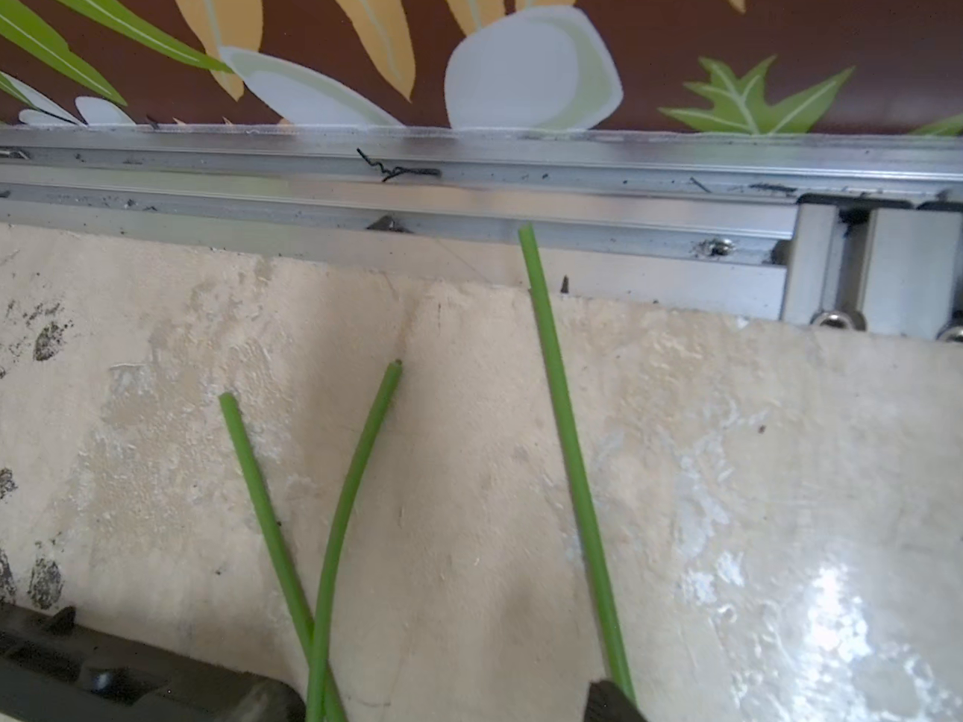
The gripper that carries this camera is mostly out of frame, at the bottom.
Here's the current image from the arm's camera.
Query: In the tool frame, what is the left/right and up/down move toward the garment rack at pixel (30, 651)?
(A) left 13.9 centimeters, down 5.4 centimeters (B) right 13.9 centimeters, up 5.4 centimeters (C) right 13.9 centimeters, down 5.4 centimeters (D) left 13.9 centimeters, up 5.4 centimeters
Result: A
